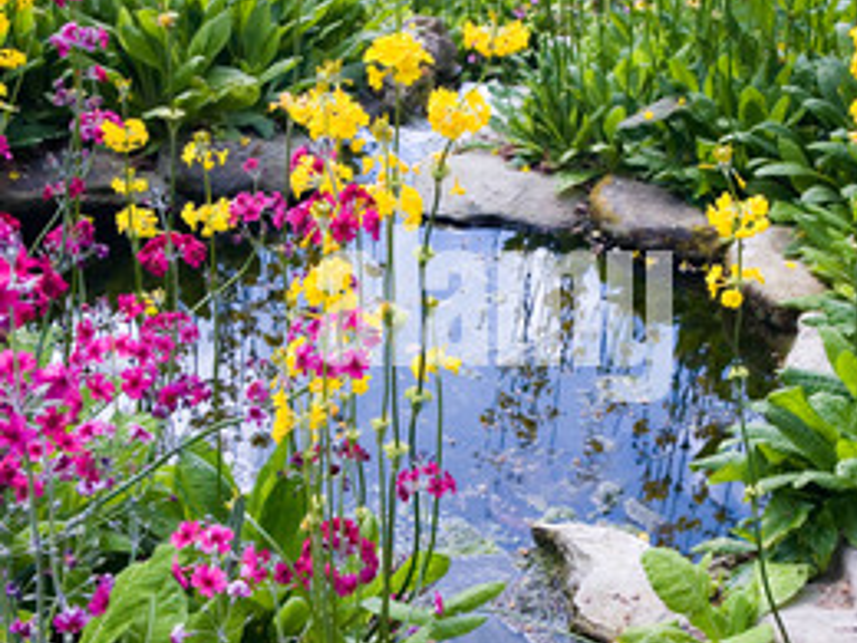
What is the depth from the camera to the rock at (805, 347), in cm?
432.0
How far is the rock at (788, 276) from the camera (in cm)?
515.2
